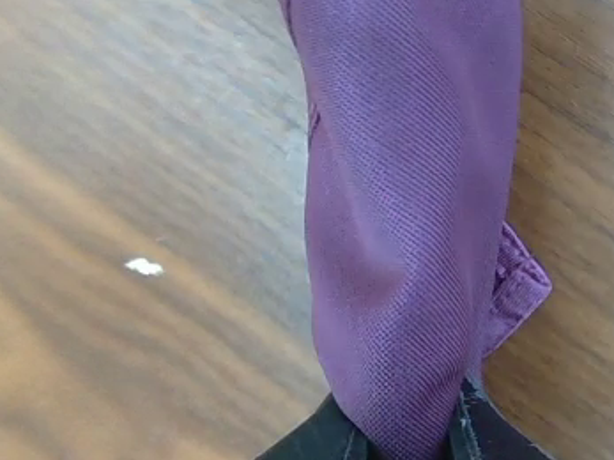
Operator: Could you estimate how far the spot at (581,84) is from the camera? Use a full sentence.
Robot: The spot at (581,84) is at a depth of 12.8 cm.
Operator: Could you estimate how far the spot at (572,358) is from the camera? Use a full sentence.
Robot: The spot at (572,358) is at a depth of 13.9 cm.
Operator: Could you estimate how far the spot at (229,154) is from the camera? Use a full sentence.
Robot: The spot at (229,154) is at a depth of 16.2 cm.
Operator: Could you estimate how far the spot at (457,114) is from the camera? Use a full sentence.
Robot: The spot at (457,114) is at a depth of 10.2 cm.
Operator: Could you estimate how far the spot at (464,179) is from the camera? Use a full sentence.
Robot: The spot at (464,179) is at a depth of 10.2 cm.
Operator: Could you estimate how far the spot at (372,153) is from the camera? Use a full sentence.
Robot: The spot at (372,153) is at a depth of 10.1 cm.
